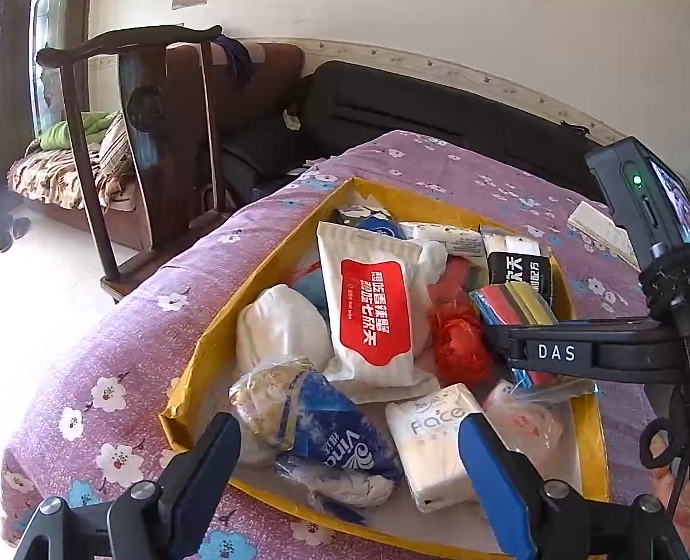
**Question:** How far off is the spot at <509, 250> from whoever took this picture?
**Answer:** 278mm

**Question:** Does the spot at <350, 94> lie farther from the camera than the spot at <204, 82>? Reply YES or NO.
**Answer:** YES

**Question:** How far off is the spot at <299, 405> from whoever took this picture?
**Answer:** 145mm

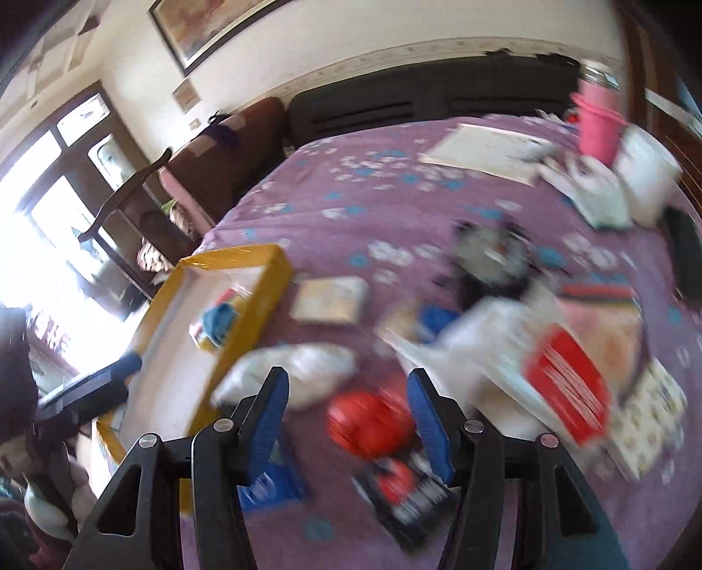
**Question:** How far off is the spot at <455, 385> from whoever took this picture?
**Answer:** 137mm

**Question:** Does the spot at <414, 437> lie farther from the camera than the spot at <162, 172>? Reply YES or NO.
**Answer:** NO

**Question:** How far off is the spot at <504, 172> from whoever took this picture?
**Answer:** 307mm

